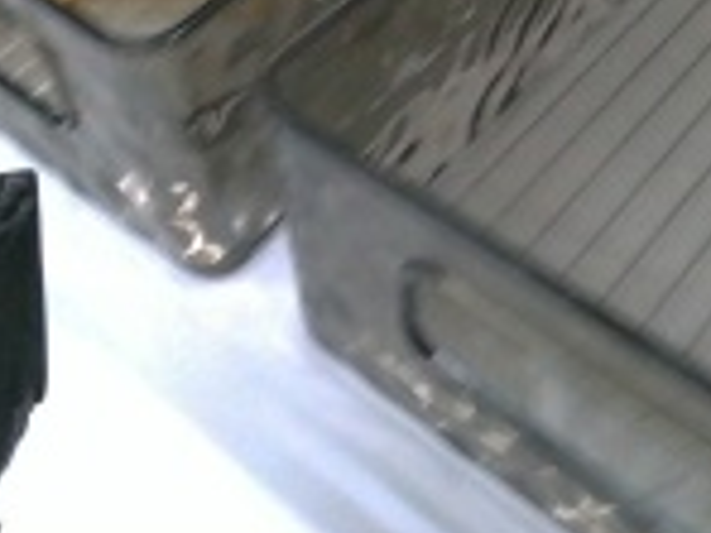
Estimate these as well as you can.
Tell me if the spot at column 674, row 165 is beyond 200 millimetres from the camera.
yes

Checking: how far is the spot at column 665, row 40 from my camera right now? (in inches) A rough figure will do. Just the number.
11

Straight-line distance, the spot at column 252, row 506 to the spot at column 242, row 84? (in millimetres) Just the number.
84

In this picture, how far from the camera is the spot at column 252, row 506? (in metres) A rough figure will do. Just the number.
0.21

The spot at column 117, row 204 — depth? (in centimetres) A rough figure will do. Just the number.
24

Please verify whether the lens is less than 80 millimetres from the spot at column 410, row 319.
no

